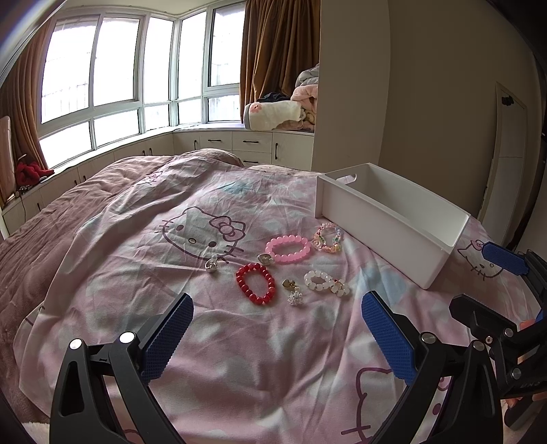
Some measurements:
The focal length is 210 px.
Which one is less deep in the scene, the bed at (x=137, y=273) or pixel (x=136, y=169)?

The bed at (x=137, y=273)

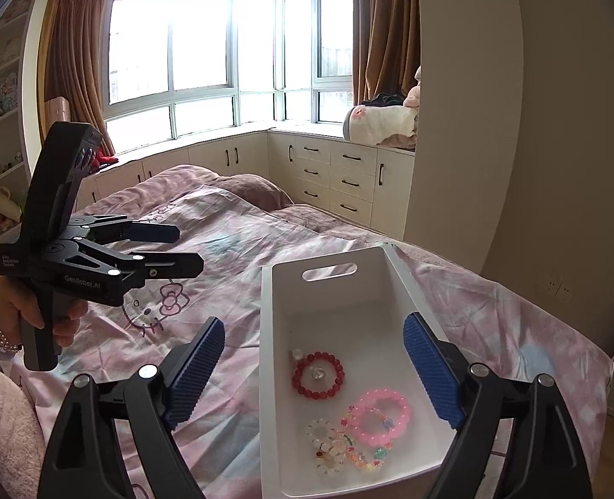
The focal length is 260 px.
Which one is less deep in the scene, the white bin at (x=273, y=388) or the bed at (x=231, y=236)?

The white bin

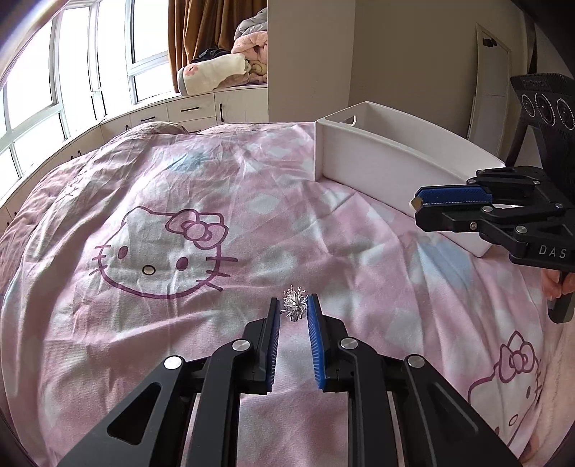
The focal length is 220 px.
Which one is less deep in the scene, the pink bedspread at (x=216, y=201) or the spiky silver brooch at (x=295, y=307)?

The spiky silver brooch

